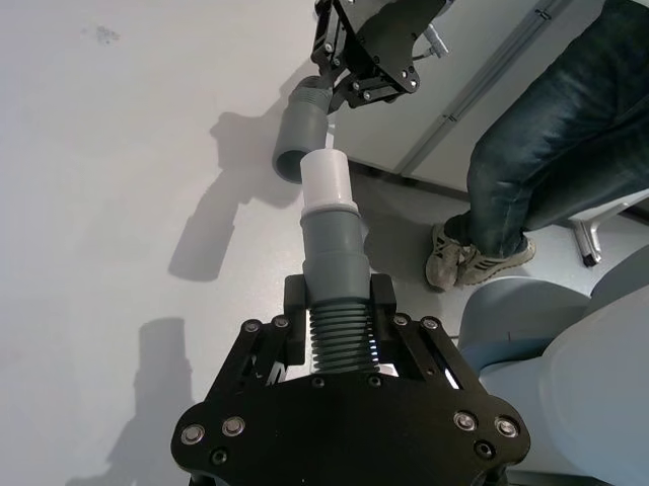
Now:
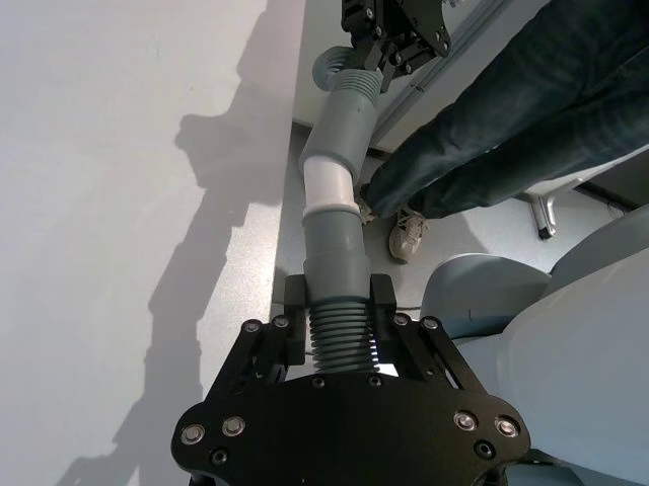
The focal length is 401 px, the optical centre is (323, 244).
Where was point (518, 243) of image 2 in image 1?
[562, 270]
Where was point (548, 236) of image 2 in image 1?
[593, 263]
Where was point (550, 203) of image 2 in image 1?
[593, 228]
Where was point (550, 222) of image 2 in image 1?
[594, 248]
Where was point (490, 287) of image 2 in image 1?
[529, 310]
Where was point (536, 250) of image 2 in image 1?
[582, 278]
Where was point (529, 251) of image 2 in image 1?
[574, 279]
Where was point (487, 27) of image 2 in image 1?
[517, 58]
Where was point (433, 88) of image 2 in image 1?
[465, 118]
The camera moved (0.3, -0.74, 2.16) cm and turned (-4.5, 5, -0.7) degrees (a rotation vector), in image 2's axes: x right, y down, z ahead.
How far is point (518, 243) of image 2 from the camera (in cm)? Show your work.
In image 1: (562, 270)
Lens distortion: small
Corrected for the turn = (562, 270) rotated by (4.5, -5, 0.7) degrees = (516, 241)
Parallax in x = 516 − 518 = -2 px, too small to triangulate
Depth by eye ≈ 190.1 cm
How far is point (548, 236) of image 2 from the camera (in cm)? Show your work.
In image 1: (593, 263)
Lens distortion: small
Corrected for the turn = (593, 263) rotated by (4.5, -5, 0.7) degrees = (545, 234)
Parallax in x = 545 − 548 = -3 px, too small to triangulate
Depth by eye ≈ 198.6 cm
